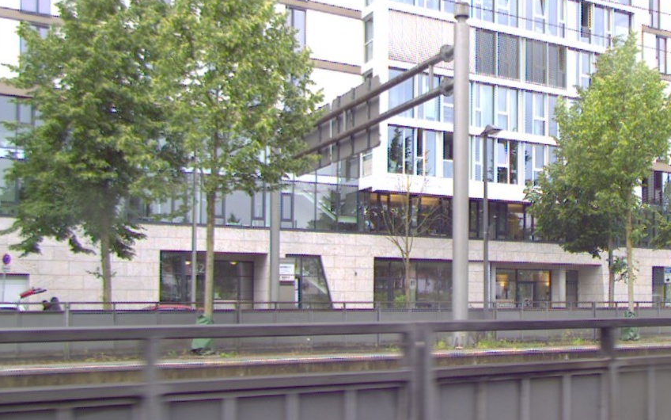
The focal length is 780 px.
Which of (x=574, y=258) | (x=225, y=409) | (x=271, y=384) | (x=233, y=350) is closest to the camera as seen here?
(x=225, y=409)

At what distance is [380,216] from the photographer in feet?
141

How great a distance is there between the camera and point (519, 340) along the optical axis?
15786 millimetres

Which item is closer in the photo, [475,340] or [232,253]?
[475,340]

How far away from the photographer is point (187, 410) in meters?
8.70

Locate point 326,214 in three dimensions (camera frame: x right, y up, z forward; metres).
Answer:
(-0.40, -0.27, 42.92)

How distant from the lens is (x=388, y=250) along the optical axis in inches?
1691

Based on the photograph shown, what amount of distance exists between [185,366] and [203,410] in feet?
8.57

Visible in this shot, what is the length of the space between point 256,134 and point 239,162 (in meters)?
0.59

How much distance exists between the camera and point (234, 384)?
36.2ft

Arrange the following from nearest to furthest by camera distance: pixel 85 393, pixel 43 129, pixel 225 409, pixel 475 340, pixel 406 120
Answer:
pixel 225 409
pixel 85 393
pixel 475 340
pixel 43 129
pixel 406 120

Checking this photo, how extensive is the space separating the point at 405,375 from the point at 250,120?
15.4 ft

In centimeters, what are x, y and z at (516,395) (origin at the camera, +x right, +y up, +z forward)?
(230, -225, 955)

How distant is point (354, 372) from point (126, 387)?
3363 mm

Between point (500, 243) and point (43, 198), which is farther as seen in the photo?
point (500, 243)

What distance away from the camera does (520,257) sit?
48.9 metres

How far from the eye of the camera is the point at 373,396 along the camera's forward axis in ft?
31.1

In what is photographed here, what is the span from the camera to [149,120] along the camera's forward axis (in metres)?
23.6

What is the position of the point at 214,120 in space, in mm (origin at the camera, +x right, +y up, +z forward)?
(-1939, 1388, 13419)

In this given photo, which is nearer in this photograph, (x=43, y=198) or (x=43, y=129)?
(x=43, y=129)

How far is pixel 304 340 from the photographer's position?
15092 millimetres

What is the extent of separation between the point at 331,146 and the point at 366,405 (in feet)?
46.7

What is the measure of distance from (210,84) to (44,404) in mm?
6661
